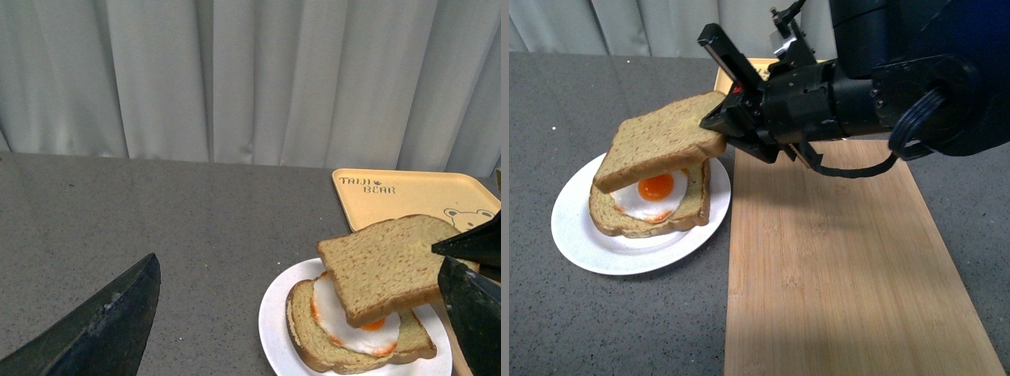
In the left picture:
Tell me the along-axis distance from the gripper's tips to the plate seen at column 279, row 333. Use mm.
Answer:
About 156 mm.
